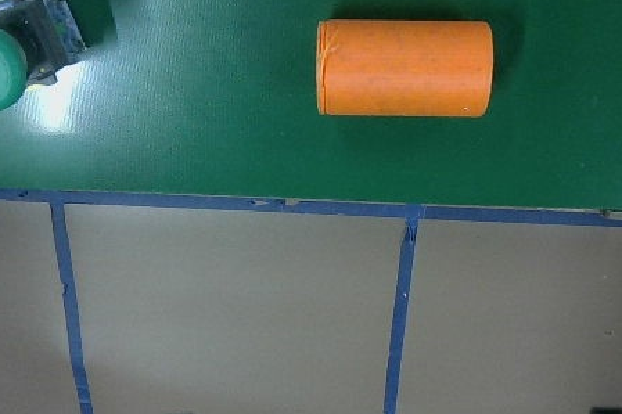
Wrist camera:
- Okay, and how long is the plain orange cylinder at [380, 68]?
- about 7.8 centimeters
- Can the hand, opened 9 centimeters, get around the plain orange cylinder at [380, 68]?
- yes
